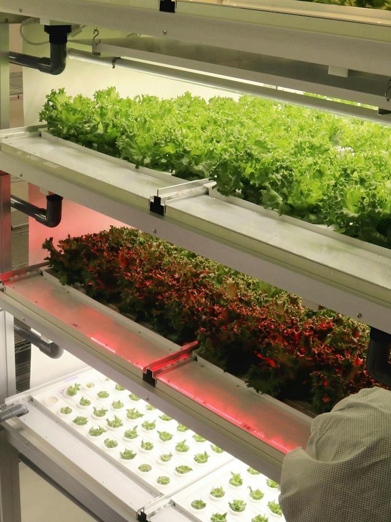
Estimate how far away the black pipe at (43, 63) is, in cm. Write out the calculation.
Opposite edges: (8, 53), (67, 53)
True size ≈ 24.1 cm
Apparent size = 67 - 8 = 59 px
Focal length ≈ 690 px
Depth = focal length · true size / apparent size = 690 · 24.1 / 59 = 281.8 cm
